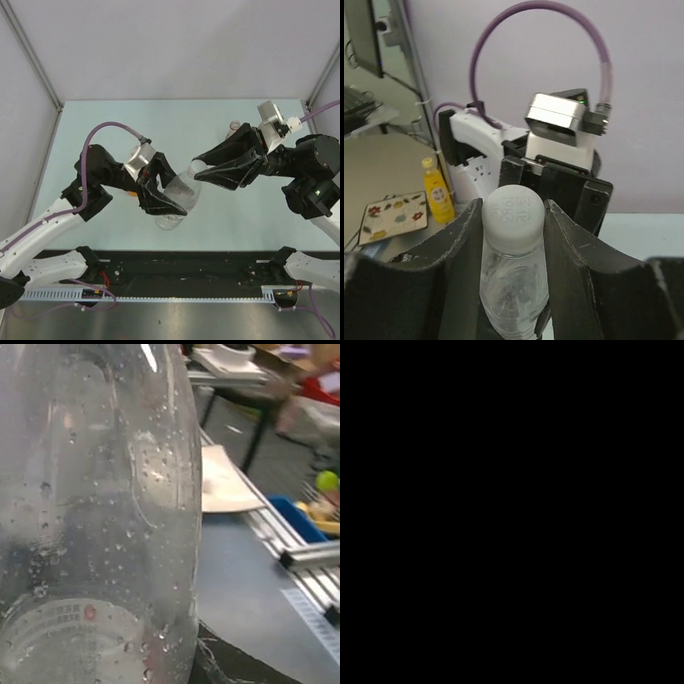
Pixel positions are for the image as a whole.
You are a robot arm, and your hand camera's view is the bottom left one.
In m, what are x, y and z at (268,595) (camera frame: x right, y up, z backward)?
(0.154, -0.130, -0.793)

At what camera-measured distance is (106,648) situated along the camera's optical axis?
0.307 feet

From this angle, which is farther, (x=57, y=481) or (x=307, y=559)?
(x=307, y=559)

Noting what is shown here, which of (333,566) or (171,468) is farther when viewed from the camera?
(333,566)

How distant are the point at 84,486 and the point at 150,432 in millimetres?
17

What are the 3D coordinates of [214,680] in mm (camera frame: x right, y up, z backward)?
(8, -30, -88)

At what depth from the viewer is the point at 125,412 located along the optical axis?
0.093 meters

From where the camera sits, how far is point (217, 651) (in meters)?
0.102

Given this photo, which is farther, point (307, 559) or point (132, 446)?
point (307, 559)

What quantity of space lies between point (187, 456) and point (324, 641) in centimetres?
71.2

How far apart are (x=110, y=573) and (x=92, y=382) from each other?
0.036 meters

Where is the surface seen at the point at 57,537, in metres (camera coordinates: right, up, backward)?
(-0.022, -0.004, -0.091)

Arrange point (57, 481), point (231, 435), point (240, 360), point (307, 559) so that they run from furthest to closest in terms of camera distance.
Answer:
1. point (231, 435)
2. point (240, 360)
3. point (307, 559)
4. point (57, 481)

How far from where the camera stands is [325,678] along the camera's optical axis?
0.690 metres

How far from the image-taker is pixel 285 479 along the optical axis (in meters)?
2.874

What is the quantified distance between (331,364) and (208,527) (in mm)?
3120

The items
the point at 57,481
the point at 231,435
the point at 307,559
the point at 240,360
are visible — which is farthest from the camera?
the point at 231,435

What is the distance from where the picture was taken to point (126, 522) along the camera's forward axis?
0.094 m

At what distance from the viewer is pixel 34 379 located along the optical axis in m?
0.089

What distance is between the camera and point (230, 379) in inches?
56.93

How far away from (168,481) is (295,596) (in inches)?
29.56

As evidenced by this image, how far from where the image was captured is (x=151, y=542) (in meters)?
0.097

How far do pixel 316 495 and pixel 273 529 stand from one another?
1910 mm
